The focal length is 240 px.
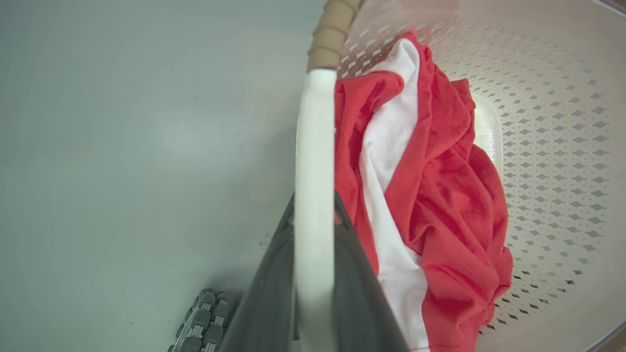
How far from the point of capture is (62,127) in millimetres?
299

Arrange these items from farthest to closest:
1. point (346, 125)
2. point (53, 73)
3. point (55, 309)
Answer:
point (55, 309) > point (53, 73) > point (346, 125)

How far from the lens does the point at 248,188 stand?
0.40 m

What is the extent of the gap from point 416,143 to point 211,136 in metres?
0.33

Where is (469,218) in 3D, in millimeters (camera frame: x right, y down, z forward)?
(91, 19, 140)

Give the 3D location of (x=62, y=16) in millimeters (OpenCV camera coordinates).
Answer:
(-324, -218, 279)

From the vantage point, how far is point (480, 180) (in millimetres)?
153

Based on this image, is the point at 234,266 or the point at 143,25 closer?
the point at 143,25

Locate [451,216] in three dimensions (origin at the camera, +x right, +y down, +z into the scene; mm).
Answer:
(76, 17, 132)

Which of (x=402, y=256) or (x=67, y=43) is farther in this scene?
(x=67, y=43)

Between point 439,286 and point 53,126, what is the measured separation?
1.526ft

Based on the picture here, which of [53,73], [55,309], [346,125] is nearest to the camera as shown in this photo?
[346,125]

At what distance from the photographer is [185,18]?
1.085 feet

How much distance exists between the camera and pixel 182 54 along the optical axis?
34.2cm

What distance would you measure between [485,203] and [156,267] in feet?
1.40

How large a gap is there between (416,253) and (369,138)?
0.07 metres

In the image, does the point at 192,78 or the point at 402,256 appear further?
the point at 192,78

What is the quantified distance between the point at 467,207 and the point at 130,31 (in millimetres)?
443

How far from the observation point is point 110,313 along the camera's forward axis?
35.8cm

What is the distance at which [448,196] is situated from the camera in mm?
135

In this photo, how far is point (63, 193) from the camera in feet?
0.99

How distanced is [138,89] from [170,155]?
10.1 cm

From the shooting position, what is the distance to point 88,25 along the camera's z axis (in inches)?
11.45
